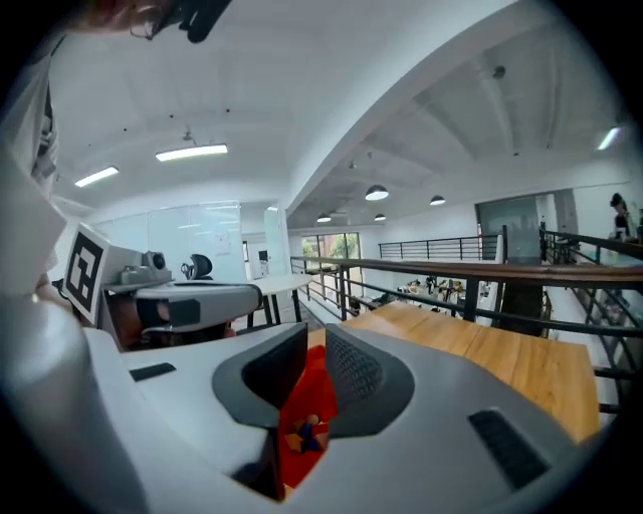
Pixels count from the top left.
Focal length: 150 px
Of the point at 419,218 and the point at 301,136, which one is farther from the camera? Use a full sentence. When the point at 301,136 and the point at 419,218 are compared by camera distance, the farther is the point at 419,218.
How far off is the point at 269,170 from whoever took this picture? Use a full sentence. Relative to the camera, the point at 269,170 sits at a depth of 3.41 metres.
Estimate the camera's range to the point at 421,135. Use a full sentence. From the viewpoint of this photo, the point at 421,135 is 2.75 metres away.
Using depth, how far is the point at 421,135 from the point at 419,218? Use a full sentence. As the crow flies, the point at 421,135 to the point at 419,218 is 4.17 metres.
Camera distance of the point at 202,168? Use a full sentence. The distance between the lens and the point at 202,168 is 2.81 metres.
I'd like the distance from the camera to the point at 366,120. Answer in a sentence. The distance from the camera to the point at 366,120 comes out to 1.01 metres.
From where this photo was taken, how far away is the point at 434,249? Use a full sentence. The range from the camera to the point at 434,249 is 5.70 metres.
